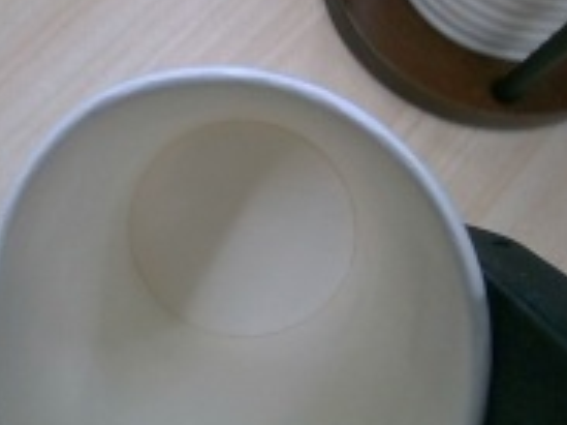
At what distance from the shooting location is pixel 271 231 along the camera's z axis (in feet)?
0.403

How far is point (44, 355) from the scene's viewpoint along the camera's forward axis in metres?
0.091

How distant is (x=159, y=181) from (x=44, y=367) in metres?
0.040

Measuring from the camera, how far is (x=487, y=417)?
89 millimetres

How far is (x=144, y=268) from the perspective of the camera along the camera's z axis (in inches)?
4.93

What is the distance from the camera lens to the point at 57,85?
0.647 ft

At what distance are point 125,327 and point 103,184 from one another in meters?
0.028

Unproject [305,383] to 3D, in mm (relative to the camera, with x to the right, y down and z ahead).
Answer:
(3, 28, 113)

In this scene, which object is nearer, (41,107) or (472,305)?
(472,305)

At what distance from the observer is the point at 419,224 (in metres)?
0.093

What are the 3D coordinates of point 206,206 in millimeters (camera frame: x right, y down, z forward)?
(-14, -1, 120)

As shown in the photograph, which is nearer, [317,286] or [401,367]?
[401,367]

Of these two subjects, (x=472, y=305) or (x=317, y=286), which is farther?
(x=317, y=286)

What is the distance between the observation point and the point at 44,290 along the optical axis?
0.092 m

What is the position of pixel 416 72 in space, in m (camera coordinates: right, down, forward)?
(0.037, -0.041, 0.210)

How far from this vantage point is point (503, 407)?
0.086m

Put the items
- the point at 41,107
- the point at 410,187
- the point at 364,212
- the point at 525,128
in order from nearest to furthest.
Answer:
the point at 410,187 → the point at 364,212 → the point at 41,107 → the point at 525,128

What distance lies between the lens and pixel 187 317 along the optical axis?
5.12 inches

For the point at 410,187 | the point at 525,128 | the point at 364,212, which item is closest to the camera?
the point at 410,187

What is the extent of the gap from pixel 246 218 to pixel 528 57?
11.0 centimetres

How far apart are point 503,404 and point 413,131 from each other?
5.50 inches

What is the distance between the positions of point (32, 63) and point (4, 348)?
13.6 centimetres

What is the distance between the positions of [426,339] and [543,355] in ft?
0.065
